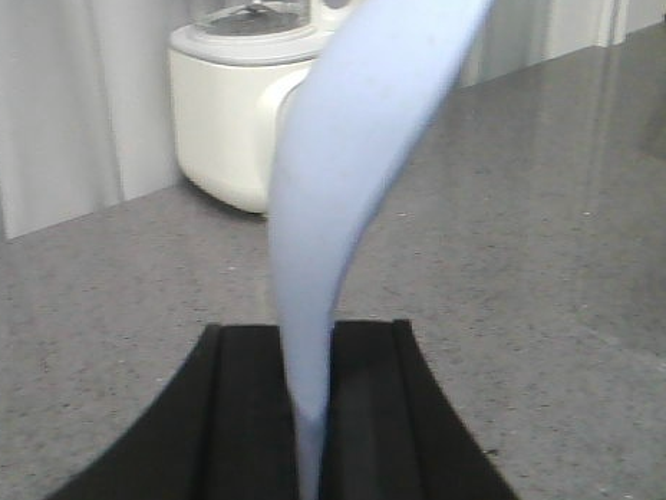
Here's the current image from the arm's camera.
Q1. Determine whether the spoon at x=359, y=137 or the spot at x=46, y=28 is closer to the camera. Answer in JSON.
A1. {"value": "spoon at x=359, y=137"}

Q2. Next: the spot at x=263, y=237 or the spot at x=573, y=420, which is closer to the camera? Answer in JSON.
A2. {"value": "spot at x=573, y=420"}

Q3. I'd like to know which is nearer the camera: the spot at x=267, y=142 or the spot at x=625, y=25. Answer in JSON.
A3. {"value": "spot at x=267, y=142"}

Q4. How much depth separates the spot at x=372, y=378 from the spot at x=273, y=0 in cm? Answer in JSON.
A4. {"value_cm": 59.0}

